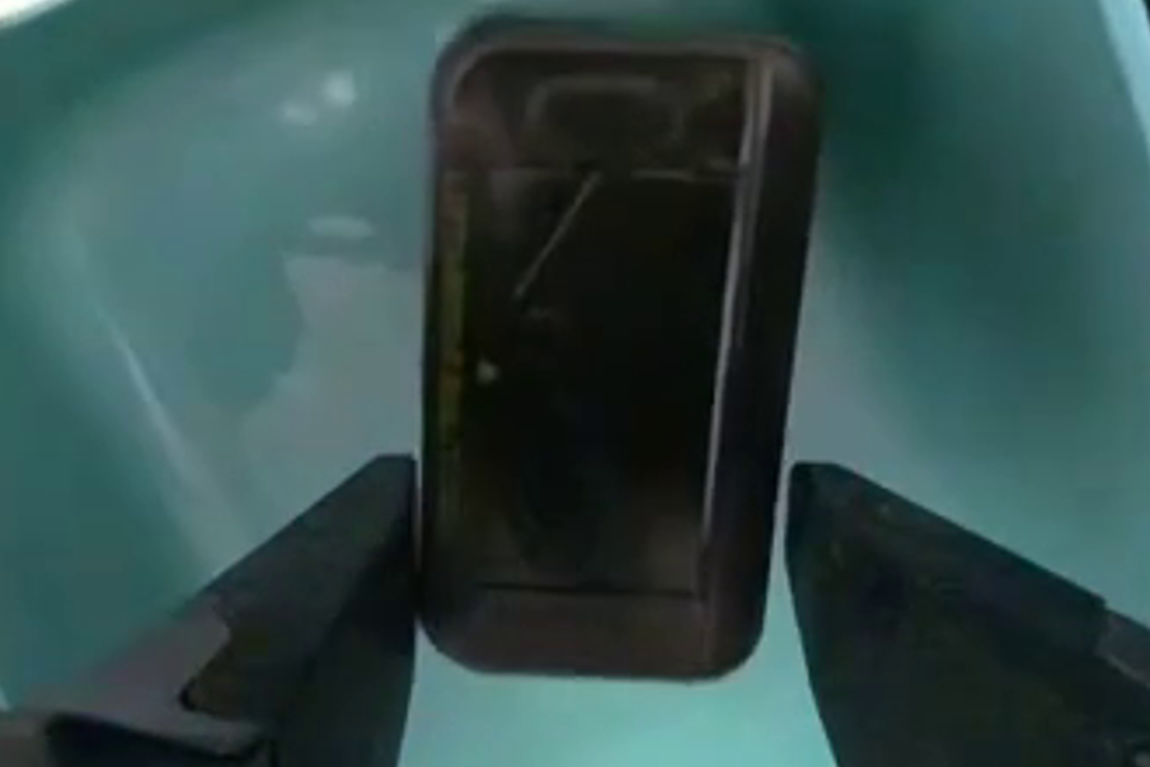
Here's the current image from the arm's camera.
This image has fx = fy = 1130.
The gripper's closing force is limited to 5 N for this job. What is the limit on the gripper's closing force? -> 5 N
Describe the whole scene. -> Two dark gripper fingers reach in from the bottom corners, one on either side of a dark object with rounded corners and a glossy, black front. Behind it is a smooth teal surface that looks like the inside of a basin or bin, with pale reflections on it. The image is somewhat blurry.
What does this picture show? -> A dark, rounded rectangular object sits between two black gripper fingers against a shiny teal surface.
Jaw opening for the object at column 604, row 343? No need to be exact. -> 3 centimeters
